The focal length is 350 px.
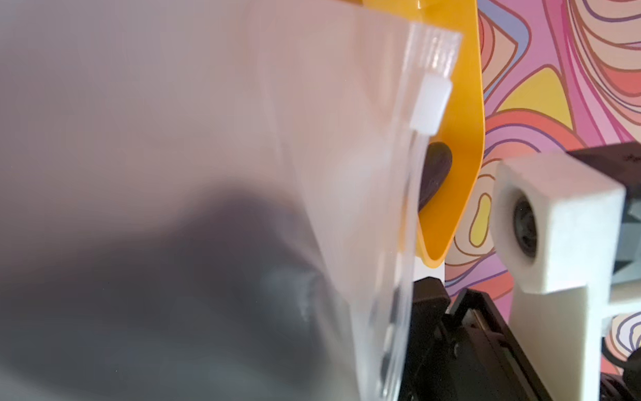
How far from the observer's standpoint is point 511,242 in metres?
0.101

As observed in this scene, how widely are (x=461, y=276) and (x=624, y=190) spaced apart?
0.598 m

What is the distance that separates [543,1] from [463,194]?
0.310m

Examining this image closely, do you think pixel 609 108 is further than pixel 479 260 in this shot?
No

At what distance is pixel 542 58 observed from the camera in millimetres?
496

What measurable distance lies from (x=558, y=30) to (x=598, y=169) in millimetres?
523

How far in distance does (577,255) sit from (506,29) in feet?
1.824

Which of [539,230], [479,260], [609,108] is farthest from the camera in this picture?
[479,260]

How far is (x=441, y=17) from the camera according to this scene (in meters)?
0.407

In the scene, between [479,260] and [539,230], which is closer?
[539,230]

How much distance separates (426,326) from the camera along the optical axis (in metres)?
0.147

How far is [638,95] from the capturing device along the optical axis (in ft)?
1.398

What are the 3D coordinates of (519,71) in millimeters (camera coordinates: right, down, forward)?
(312, -187, 519)

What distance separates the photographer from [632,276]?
0.086 metres

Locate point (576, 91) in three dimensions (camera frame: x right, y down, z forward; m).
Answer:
(0.378, -0.150, 0.472)

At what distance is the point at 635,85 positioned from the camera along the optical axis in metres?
0.427

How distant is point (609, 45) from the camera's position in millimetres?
443
